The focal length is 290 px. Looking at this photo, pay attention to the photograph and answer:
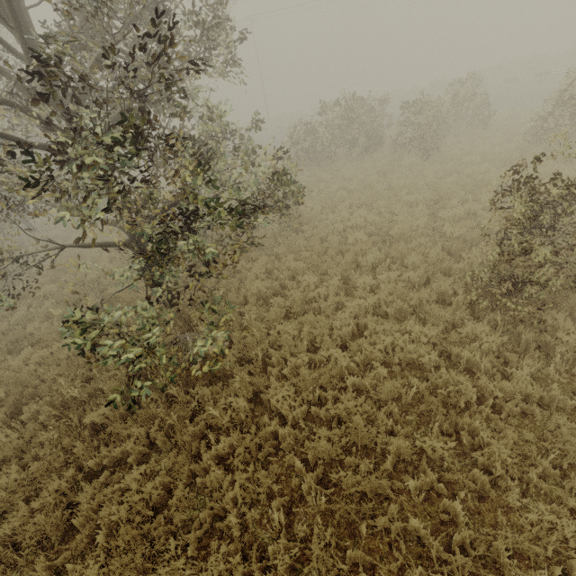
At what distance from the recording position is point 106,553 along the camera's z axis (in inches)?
167

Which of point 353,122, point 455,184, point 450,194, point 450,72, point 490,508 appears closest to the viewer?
point 490,508

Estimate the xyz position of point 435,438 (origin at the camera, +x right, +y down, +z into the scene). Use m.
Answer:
(2.19, 2.24, 4.29)

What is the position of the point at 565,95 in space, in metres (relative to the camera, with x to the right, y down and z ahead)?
(10.53, -7.29, 10.92)

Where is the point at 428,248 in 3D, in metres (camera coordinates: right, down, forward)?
(3.90, -1.08, 7.97)

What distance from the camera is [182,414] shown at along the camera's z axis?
5496 mm

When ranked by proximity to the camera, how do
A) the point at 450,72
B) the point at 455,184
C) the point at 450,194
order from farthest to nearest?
1. the point at 450,72
2. the point at 455,184
3. the point at 450,194

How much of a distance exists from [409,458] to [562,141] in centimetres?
1554

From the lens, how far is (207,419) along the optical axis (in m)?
5.38

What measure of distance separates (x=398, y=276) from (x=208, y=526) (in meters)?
6.78

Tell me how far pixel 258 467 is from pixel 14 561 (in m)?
3.94

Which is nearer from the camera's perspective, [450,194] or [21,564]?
[21,564]

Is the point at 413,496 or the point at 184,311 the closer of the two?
the point at 413,496

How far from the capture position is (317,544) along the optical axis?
3467mm

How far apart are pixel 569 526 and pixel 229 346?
6232 millimetres

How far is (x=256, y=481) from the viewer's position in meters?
4.45

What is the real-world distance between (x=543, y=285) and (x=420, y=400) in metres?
2.97

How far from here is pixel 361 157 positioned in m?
17.6

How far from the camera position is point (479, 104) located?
1560 centimetres

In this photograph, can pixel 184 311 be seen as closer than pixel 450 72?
Yes

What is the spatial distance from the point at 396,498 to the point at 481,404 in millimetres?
2088

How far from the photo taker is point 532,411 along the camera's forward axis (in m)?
4.43

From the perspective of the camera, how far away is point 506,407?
14.6 feet
